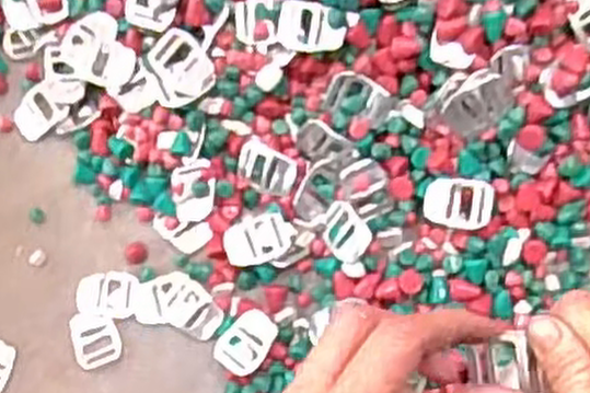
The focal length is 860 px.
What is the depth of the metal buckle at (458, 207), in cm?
52.1
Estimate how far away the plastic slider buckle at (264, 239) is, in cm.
54.1
